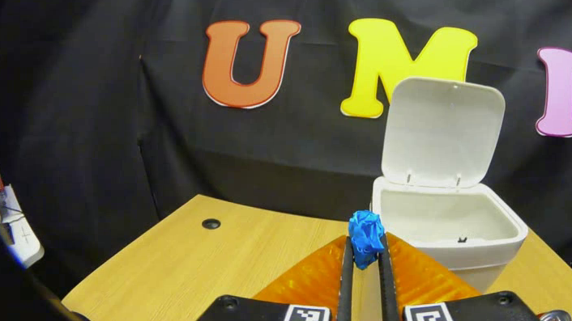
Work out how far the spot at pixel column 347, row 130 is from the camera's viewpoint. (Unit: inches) about 26.2 in
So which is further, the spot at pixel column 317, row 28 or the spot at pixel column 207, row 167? the spot at pixel column 207, row 167
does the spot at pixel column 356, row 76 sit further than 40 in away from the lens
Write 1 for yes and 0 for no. 0
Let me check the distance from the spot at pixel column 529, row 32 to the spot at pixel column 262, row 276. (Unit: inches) about 39.0 in
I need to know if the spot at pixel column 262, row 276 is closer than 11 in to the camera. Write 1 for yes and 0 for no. 0
